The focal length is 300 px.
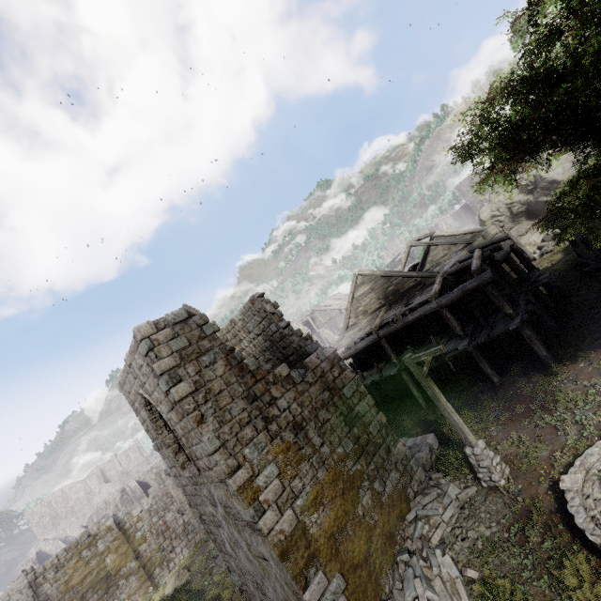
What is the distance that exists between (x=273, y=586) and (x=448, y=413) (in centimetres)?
747

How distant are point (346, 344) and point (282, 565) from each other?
1411 centimetres

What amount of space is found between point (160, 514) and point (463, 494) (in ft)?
77.6

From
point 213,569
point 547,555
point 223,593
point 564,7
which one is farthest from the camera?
point 213,569

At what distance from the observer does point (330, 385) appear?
36.6 feet

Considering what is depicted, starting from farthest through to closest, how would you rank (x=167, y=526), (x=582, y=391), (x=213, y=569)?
(x=167, y=526) > (x=213, y=569) > (x=582, y=391)

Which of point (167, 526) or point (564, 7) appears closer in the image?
point (564, 7)

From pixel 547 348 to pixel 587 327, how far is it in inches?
106

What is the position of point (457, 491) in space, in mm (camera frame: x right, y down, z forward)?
(5414, 6578, 10344)

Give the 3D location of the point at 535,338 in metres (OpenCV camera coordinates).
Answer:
(10.15, 1.64, 12.96)

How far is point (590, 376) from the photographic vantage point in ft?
36.1

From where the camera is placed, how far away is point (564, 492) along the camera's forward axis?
7969 millimetres

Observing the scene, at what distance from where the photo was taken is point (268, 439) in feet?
29.6

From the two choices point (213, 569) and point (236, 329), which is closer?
point (236, 329)

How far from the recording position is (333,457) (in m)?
9.84

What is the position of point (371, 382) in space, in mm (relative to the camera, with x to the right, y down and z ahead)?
(4457, 5165, 18891)

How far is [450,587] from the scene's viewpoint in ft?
25.5

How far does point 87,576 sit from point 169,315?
75.5 ft

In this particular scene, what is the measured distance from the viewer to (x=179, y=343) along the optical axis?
29.3 feet

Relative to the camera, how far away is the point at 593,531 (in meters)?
6.29

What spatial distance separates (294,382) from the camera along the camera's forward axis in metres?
10.4

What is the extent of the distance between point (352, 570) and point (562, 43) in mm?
16165

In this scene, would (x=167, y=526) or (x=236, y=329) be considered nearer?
(x=236, y=329)
